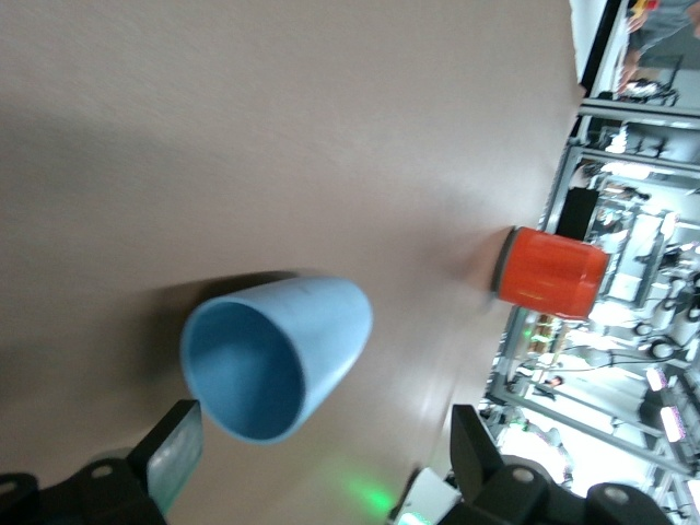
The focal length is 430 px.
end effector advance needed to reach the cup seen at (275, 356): 10 cm.
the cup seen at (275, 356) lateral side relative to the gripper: Left.
